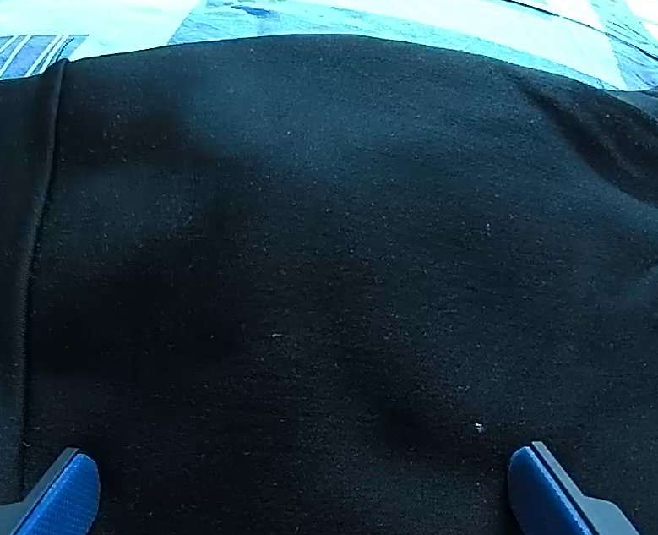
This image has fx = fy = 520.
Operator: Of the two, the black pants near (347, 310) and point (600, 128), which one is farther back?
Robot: Point (600, 128).
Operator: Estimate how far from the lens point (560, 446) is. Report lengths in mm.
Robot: Approximately 109 mm.
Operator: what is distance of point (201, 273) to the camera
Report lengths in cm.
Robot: Approximately 11.4 cm.
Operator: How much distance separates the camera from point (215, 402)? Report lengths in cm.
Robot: Approximately 10.4 cm.
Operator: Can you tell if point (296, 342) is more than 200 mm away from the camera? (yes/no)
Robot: No.
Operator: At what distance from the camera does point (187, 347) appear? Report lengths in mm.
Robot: Approximately 108 mm.
